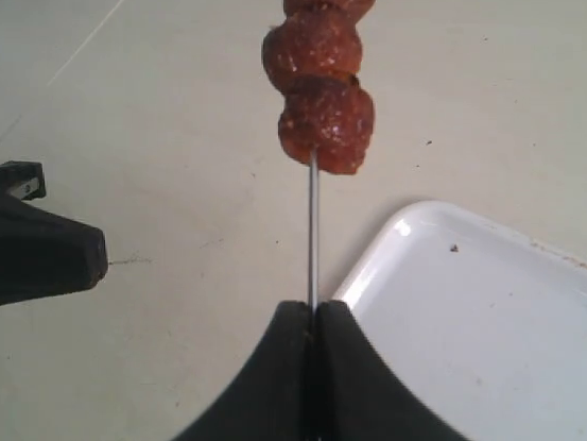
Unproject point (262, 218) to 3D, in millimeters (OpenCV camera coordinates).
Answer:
(-23, -2, 391)

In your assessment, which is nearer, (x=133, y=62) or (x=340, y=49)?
(x=340, y=49)

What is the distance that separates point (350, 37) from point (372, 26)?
1.159ft

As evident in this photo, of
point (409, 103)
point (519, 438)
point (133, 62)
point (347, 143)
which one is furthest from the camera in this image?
point (133, 62)

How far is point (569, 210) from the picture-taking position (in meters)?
0.28

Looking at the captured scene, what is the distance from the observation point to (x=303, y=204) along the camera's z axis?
14.89 inches

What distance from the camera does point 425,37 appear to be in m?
0.41

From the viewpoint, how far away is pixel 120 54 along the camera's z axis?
2.109 ft

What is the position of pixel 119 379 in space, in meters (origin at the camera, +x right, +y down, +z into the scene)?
(-0.123, 0.113, 0.385)

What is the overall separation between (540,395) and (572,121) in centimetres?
16.2

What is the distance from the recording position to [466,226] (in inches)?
11.84

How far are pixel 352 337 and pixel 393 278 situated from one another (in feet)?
0.72

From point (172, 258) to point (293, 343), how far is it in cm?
33.6

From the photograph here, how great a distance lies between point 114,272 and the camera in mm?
447

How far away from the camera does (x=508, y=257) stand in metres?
0.28

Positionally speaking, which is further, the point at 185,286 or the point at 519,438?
the point at 185,286

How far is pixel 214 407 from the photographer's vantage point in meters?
0.08

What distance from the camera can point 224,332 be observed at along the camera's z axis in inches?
14.07

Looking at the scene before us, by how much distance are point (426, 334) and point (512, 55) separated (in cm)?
20.4

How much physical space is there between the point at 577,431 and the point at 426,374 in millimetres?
72

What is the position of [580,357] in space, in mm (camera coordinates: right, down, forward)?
(133, 63, 245)

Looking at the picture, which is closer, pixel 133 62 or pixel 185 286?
pixel 185 286

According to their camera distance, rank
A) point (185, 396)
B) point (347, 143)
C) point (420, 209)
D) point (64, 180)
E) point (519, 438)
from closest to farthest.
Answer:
point (347, 143) → point (519, 438) → point (420, 209) → point (185, 396) → point (64, 180)
